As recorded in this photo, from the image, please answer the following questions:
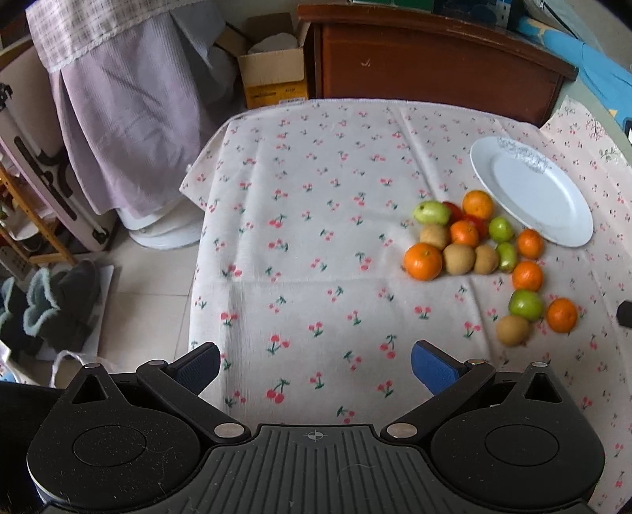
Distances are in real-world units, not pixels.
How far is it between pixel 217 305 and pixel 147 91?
1.418ft

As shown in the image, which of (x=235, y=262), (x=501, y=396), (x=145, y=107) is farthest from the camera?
(x=145, y=107)

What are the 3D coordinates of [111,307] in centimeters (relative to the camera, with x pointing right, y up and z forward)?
(-50.2, -8.3, 59.1)

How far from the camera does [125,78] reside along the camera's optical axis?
0.339 meters

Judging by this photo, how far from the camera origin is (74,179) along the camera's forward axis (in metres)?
0.494

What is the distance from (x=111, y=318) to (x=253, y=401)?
1.946 ft

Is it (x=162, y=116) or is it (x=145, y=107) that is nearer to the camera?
(x=145, y=107)

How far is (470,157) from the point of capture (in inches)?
12.38

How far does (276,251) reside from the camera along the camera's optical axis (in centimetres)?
25.8

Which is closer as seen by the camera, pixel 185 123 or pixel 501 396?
pixel 501 396

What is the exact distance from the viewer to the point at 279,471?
4.8cm

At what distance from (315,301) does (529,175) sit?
13.94 inches

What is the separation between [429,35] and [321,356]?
1.460 ft

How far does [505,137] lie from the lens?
1.238ft

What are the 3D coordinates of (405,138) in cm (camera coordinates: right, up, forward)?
(12.0, 18.2, 35.7)

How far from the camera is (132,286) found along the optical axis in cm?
62.4

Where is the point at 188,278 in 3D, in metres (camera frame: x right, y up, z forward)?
(-0.295, -0.012, 0.634)

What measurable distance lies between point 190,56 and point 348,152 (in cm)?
34.1

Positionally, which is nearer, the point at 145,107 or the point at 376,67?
the point at 376,67

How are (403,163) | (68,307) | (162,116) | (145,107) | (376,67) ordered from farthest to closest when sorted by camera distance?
(68,307)
(162,116)
(145,107)
(376,67)
(403,163)

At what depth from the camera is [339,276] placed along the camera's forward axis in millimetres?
245

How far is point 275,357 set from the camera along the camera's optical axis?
0.207 metres

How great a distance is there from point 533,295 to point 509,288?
0.111 feet
